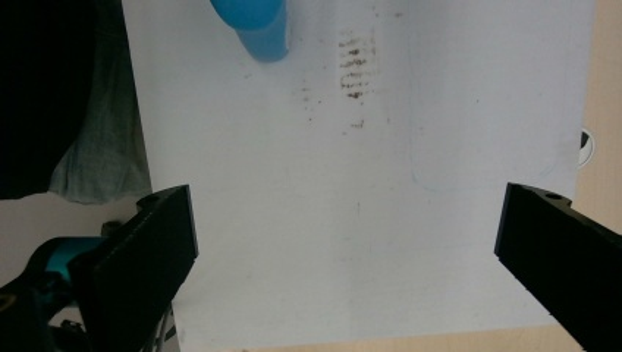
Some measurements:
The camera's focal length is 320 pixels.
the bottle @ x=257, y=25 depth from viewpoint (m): 0.202
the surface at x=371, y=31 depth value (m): 0.340
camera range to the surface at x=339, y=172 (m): 0.370
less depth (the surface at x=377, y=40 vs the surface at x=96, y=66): surface at x=377, y=40
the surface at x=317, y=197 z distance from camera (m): 0.375
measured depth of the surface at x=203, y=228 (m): 0.378
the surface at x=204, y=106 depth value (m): 0.350
